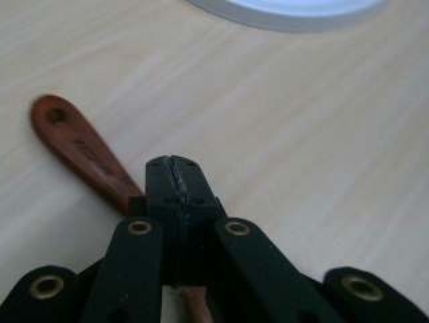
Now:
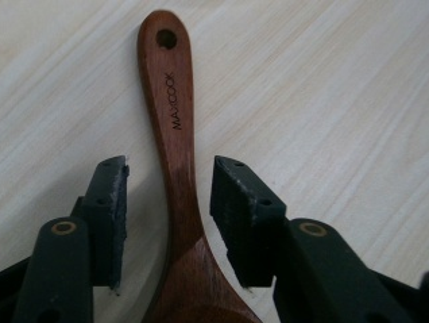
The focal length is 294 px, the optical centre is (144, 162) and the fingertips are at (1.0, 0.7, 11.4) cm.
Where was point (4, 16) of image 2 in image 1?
[136, 34]
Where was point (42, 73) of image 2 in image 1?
[164, 73]
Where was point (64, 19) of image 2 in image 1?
[179, 39]
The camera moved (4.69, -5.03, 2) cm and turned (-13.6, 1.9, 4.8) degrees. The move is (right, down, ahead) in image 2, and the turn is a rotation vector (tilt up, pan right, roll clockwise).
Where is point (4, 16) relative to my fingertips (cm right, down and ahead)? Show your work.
Match in image 1: (136, 34)
Lens distortion: small
With the camera's turn undone = (136, 34) rotated by (13.6, -1.9, -4.8) degrees = (109, -59)
Shift in x = 109 - 4 = 105 px
Pixels from centre = 109 - 144 = -35 px
Depth = (focal length × move right - pixels from centre × move ahead) / shift = (294 × 4.69 - (-35) × 2) / 105 = (1378.86 - (-70)) / 105 = 1448.86 / 105 = 13.8 cm
Right of the camera = (x - centre x) × depth / focal length = (4 - 144) × 13.8 / 294 = -6.6 cm
Down from the camera = (y - centre y) × depth / focal length = (16 - 162) × 13.8 / 294 = -6.9 cm
Offset = (right, down, depth) - fingertips = (-6.6, -6.9, 13.8) - (1.0, 0.7, 11.4) = (-7.6, -7.6, 2.4) cm
Between the fingers? no
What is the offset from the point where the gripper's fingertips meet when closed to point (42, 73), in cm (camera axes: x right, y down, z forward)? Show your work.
Match in image 1: (164, 73)
Lens distortion: small
With the camera's turn undone = (164, 73) rotated by (13.6, -1.9, -4.8) degrees = (144, -12)
Shift in x = 144 - 42 = 102 px
Pixels from centre = 144 - 144 = 0 px
Depth = (focal length × move right - pixels from centre × move ahead) / shift = (294 × 4.69 - 0 × 2) / 102 = (1378.86 - 0) / 102 = 1378.86 / 102 = 13.5 cm
Right of the camera = (x - centre x) × depth / focal length = (42 - 144) × 13.5 / 294 = -4.7 cm
Down from the camera = (y - centre y) × depth / focal length = (73 - 162) × 13.5 / 294 = -4.1 cm
Offset = (right, down, depth) - fingertips = (-4.7, -4.1, 13.5) - (1.0, 0.7, 11.4) = (-5.7, -4.8, 2.1) cm
Between the fingers? no
